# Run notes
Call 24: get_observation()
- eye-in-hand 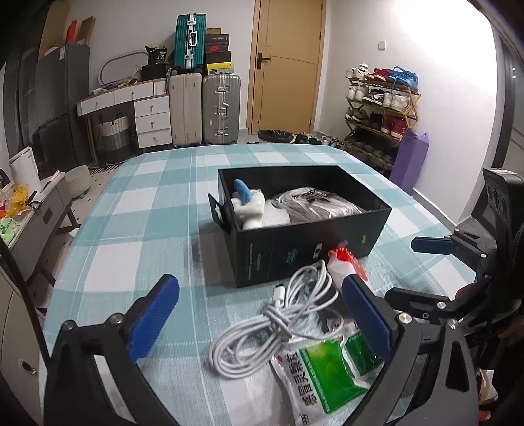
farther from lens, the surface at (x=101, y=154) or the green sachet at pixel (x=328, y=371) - The surface at (x=101, y=154).
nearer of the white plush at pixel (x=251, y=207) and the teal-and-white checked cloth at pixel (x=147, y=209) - The white plush.
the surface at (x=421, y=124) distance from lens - 107.6 cm.
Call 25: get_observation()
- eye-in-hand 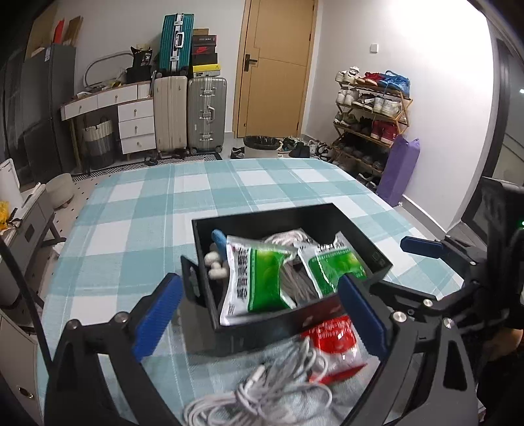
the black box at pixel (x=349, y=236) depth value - 22.4 cm.
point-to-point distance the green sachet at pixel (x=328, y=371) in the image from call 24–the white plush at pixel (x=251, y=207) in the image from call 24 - 17.6 cm.
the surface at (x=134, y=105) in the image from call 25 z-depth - 127.8 cm.
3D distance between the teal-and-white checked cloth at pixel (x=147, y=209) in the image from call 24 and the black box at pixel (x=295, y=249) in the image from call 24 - 23.5 cm.
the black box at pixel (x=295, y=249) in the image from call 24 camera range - 17.6 cm.
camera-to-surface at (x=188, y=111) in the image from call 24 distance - 155.1 cm.
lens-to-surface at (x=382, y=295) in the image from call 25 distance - 12.3 cm.
